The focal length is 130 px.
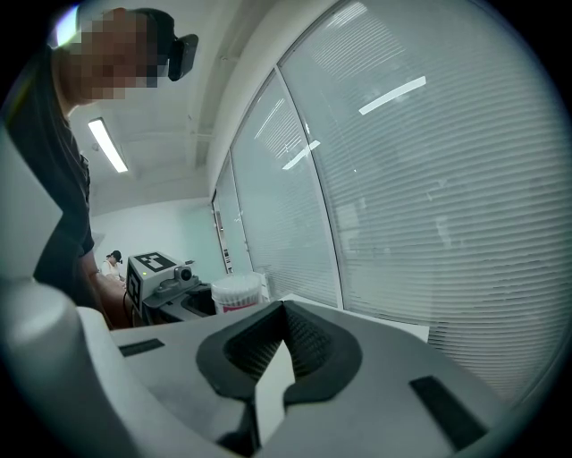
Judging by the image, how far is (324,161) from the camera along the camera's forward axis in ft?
1.702

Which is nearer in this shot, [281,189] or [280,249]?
[281,189]

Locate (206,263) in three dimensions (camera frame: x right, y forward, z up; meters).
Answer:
(-1.660, 2.504, -0.673)

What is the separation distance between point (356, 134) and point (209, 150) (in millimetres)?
2807

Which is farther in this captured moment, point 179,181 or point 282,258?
point 179,181

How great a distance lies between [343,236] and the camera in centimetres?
51.8

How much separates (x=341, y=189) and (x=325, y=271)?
37.4 cm

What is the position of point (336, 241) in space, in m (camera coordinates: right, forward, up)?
(0.209, 0.547, -0.047)

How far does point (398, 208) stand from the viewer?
34.7 cm

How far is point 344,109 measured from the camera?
0.393 meters

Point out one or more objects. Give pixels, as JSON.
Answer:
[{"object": "window blinds", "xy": [430, 178]}]

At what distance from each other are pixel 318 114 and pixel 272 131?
1.206 ft

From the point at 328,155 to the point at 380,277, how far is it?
1.689ft

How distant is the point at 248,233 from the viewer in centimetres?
124.7

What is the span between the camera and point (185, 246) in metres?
2.325

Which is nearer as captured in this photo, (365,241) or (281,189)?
(365,241)

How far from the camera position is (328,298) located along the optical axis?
2.025 ft

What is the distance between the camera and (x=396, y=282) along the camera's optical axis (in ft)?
1.225
